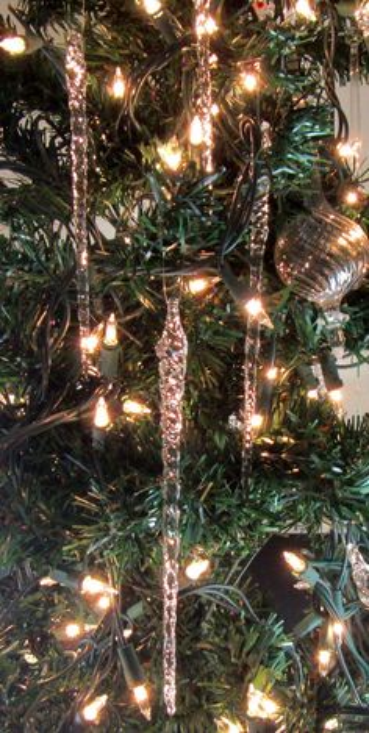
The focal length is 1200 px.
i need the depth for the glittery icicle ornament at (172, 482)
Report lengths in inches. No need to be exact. 20 inches.
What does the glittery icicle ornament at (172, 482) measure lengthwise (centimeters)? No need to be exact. 18 centimeters.
